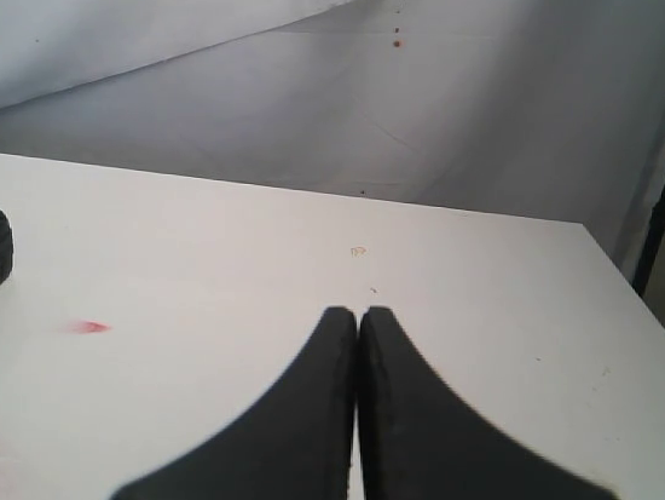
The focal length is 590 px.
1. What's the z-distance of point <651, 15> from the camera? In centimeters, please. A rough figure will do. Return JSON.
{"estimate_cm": 87}
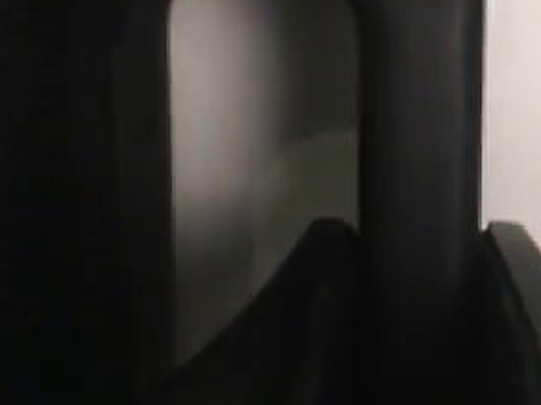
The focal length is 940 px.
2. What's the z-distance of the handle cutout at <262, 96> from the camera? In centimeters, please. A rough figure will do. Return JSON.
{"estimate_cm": 14}
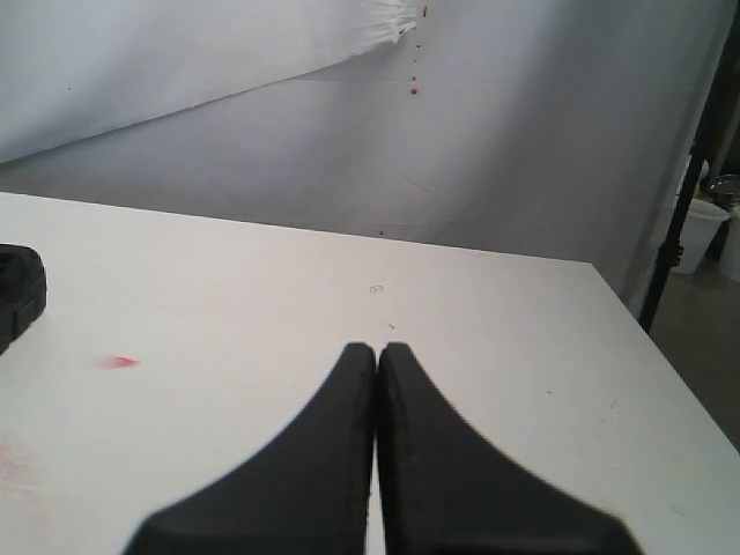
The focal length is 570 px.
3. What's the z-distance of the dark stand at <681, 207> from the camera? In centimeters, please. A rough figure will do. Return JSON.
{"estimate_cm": 99}
